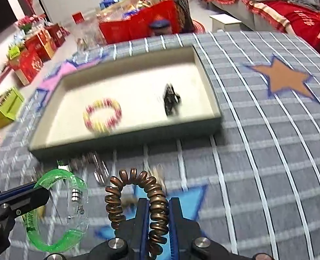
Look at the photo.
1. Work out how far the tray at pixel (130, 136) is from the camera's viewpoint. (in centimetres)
25.1 centimetres.
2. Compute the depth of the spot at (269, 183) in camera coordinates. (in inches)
7.8 inches from the camera.
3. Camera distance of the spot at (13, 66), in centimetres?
I'd estimate 173.2 centimetres.
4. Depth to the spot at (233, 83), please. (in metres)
The depth is 0.325 metres.
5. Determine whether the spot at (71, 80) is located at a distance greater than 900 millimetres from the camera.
No
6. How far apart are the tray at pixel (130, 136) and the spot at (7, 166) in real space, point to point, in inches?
Around 10.4 inches, point to point.
